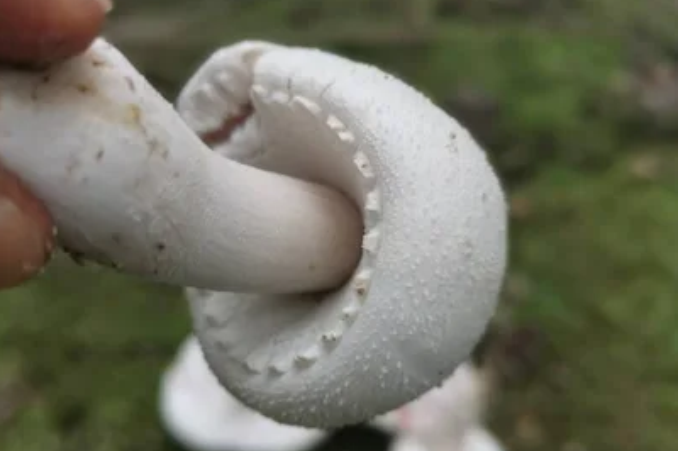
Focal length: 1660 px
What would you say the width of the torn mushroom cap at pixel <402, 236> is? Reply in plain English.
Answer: The breadth of the torn mushroom cap at pixel <402, 236> is about 4.2 centimeters.
